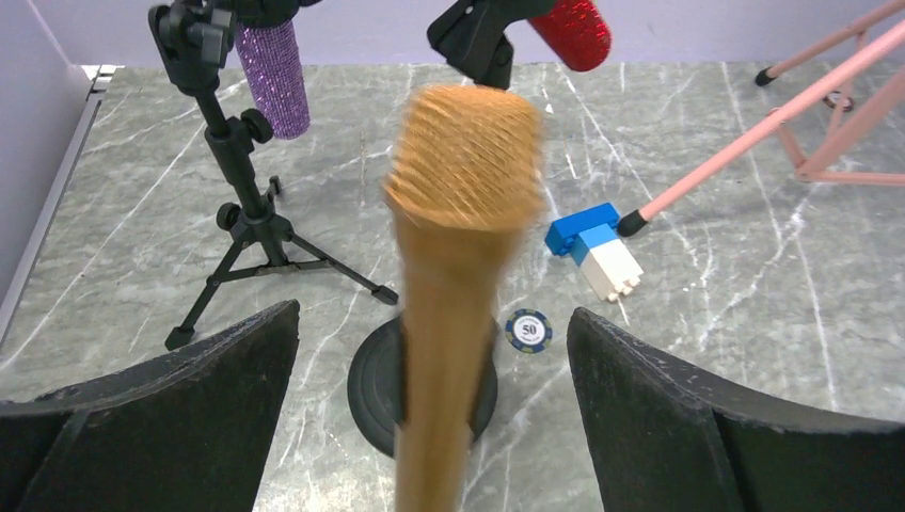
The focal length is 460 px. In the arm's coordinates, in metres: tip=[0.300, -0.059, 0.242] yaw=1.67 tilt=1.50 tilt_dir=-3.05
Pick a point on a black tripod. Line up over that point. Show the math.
Black tripod: pixel (193, 29)
Going straight down, the gripper lands at: (431, 321)
Gap right in the picture ≈ -0.116 m
Gap up in the picture ≈ 0.134 m
Picture right, in the arm's axes = (cos(yaw), sin(yaw)) = (cos(1.67), sin(1.67)) = (-0.099, 0.995)
Picture up, in the arm's axes = (-sin(yaw), cos(yaw)) = (-0.995, -0.099)
Move = gap right × picture right + gap up × picture up = -0.116 × (-0.099, 0.995) + 0.134 × (-0.995, -0.099) = (-0.122, -0.129) m
Target = tip + move = (0.300, -0.059) + (-0.122, -0.129) = (0.178, -0.188) m
Distance to move = √((-0.122)² + (-0.129)²) = 0.178 m
Lined up already (within 0.02 m)? 0.178 ≥ 0.02, so no
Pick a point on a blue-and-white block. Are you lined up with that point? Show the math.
Blue-and-white block: pixel (610, 269)
Going straight down, the gripper lands at: (431, 321)
Gap right in the picture ≈ 0.159 m
Gap up in the picture ≈ 0.150 m
Picture right, in the arm's axes = (cos(yaw), sin(yaw)) = (cos(1.67), sin(1.67)) = (-0.099, 0.995)
Picture up, in the arm's axes = (-sin(yaw), cos(yaw)) = (-0.995, -0.099)
Move = gap right × picture right + gap up × picture up = 0.159 × (-0.099, 0.995) + 0.150 × (-0.995, -0.099) = (-0.165, 0.143) m
Target = tip + move = (0.300, -0.059) + (-0.165, 0.143) = (0.135, 0.084) m
Distance to move = √((-0.165)² + 0.143²) = 0.218 m
Lined up (within 0.02 m)? 0.218 ≥ 0.02, so no
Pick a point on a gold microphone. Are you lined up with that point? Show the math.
Gold microphone: pixel (463, 181)
Going straight down, the gripper lands at: (431, 321)
Gap right in the picture ≈ 0.006 m
Gap up in the picture ≈ 0.020 m
Picture right, in the arm's axes = (cos(yaw), sin(yaw)) = (cos(1.67), sin(1.67)) = (-0.099, 0.995)
Picture up, in the arm's axes = (-sin(yaw), cos(yaw)) = (-0.995, -0.099)
Move = gap right × picture right + gap up × picture up = 0.006 × (-0.099, 0.995) + 0.020 × (-0.995, -0.099) = (-0.020, 0.004) m
Target = tip + move = (0.300, -0.059) + (-0.020, 0.004) = (0.280, -0.055) m
Distance to move = √((-0.020)² + 0.004²) = 0.02040 m
Lined up (within 0.02 m)? 0.02040 ≥ 0.02, so no
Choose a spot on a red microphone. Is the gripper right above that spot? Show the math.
Red microphone: pixel (573, 29)
Going straight down, the gripper lands at: (431, 321)
Gap right in the picture ≈ 0.086 m
Gap up in the picture ≈ 0.227 m
Picture right, in the arm's axes = (cos(yaw), sin(yaw)) = (cos(1.67), sin(1.67)) = (-0.099, 0.995)
Picture up, in the arm's axes = (-sin(yaw), cos(yaw)) = (-0.995, -0.099)
Move = gap right × picture right + gap up × picture up = 0.086 × (-0.099, 0.995) + 0.227 × (-0.995, -0.099) = (-0.234, 0.063) m
Target = tip + move = (0.300, -0.059) + (-0.234, 0.063) = (0.066, 0.004) m
Distance to move = √((-0.234)² + 0.063²) = 0.242 m
Lined up (within 0.02 m)? 0.242 ≥ 0.02, so no
